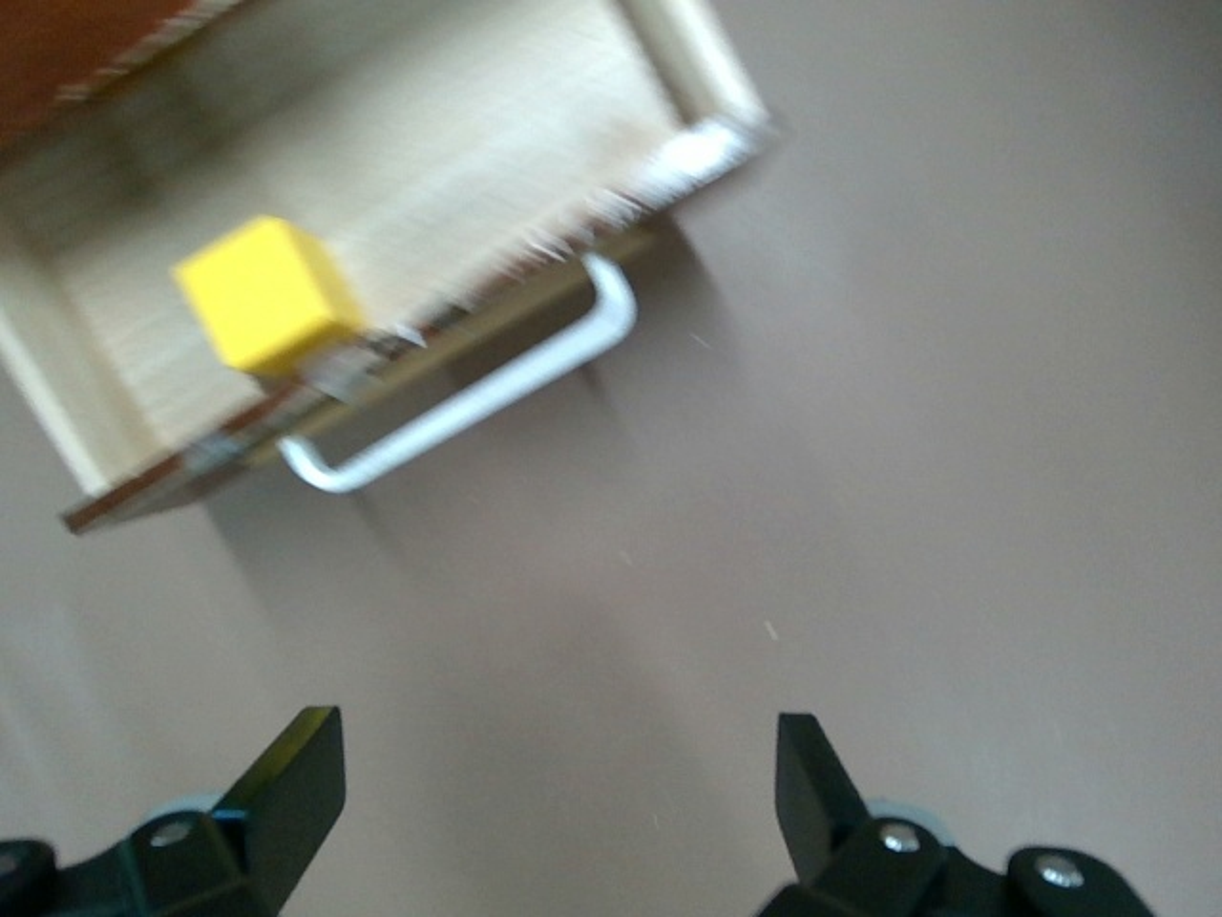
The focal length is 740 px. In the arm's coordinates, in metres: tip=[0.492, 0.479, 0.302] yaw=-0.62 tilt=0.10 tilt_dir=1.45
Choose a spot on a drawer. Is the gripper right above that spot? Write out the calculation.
Drawer: pixel (464, 144)
Going straight down, the gripper lands at: (618, 542)
Error right in the picture ≈ -0.064 m
Error up in the picture ≈ 0.202 m
Picture right, in the arm's axes = (cos(yaw), sin(yaw)) = (cos(-0.62), sin(-0.62)) = (0.814, -0.581)
Picture up, in the arm's axes = (-sin(yaw), cos(yaw)) = (0.581, 0.814)
Move = error right · picture right + error up · picture up = -0.064 · (0.814, -0.581) + 0.202 · (0.581, 0.814) = (0.065, 0.202) m
Target = tip + move = (0.492, 0.479) + (0.065, 0.202) = (0.557, 0.681) m
Distance to move = √(0.065² + 0.202²) = 0.212 m
Lined up (within 0.02 m)? 0.212 ≥ 0.02, so no
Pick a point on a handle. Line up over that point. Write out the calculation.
Handle: pixel (604, 325)
Going straight down, the gripper lands at: (618, 542)
Error right in the picture ≈ 0.000 m
Error up in the picture ≈ 0.113 m
Picture right, in the arm's axes = (cos(yaw), sin(yaw)) = (cos(-0.62), sin(-0.62)) = (0.814, -0.581)
Picture up, in the arm's axes = (-sin(yaw), cos(yaw)) = (0.581, 0.814)
Move = error right · picture right + error up · picture up = 0.000 · (0.814, -0.581) + 0.113 · (0.581, 0.814) = (0.066, 0.092) m
Target = tip + move = (0.492, 0.479) + (0.066, 0.092) = (0.558, 0.571) m
Distance to move = √(0.066² + 0.092²) = 0.113 m
Lined up to begin with (within 0.02 m)? 0.113 ≥ 0.02, so no
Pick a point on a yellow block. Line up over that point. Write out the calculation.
Yellow block: pixel (270, 297)
Going straight down, the gripper lands at: (618, 542)
Error right in the picture ≈ -0.136 m
Error up in the picture ≈ 0.124 m
Picture right, in the arm's axes = (cos(yaw), sin(yaw)) = (cos(-0.62), sin(-0.62)) = (0.814, -0.581)
Picture up, in the arm's axes = (-sin(yaw), cos(yaw)) = (0.581, 0.814)
Move = error right · picture right + error up · picture up = -0.136 · (0.814, -0.581) + 0.124 · (0.581, 0.814) = (-0.039, 0.180) m
Target = tip + move = (0.492, 0.479) + (-0.039, 0.180) = (0.453, 0.659) m
Distance to move = √((-0.039)² + 0.180²) = 0.184 m
Lined up to begin with (within 0.02 m)? 0.184 ≥ 0.02, so no
